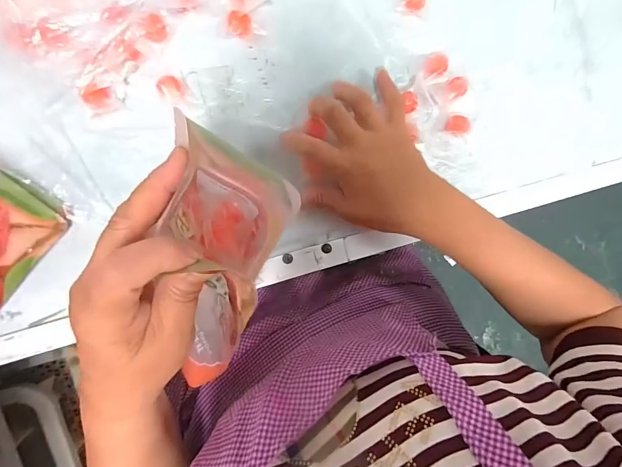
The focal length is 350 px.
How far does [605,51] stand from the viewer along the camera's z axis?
0.353 m

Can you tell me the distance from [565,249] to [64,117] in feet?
4.460

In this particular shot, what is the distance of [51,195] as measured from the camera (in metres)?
0.323

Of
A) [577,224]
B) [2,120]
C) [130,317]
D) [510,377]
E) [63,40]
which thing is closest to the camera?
[130,317]

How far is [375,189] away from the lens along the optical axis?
289 mm

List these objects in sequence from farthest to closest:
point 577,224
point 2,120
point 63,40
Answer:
point 577,224
point 2,120
point 63,40

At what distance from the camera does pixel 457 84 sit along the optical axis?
334mm

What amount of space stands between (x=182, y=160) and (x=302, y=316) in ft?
0.707

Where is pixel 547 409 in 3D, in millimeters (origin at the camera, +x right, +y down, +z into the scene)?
(148, 110, 211)

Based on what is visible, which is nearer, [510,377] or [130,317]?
[130,317]

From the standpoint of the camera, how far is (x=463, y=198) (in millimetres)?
302

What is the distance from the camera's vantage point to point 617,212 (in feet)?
3.756

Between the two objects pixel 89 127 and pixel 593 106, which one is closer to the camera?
pixel 89 127

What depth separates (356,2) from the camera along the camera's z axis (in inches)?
13.27

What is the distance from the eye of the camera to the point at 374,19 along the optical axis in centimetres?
33.8

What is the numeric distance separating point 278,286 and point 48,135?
249 millimetres

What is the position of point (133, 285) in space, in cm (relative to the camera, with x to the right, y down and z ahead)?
(-7.7, 2.3, 15.9)

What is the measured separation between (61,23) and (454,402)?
36.6cm

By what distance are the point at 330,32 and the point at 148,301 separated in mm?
293

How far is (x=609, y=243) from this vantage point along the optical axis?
1.155 meters

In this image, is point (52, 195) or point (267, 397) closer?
point (267, 397)

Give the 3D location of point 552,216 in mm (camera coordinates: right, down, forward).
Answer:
(801, -55, 1117)

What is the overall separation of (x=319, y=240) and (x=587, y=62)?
33.5 cm
